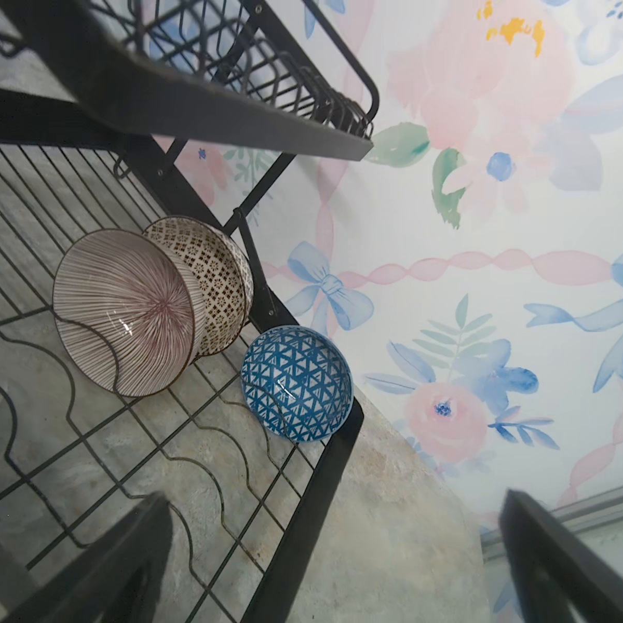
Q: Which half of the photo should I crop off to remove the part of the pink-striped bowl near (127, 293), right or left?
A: Left.
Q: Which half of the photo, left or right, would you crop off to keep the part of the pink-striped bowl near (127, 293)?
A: Right.
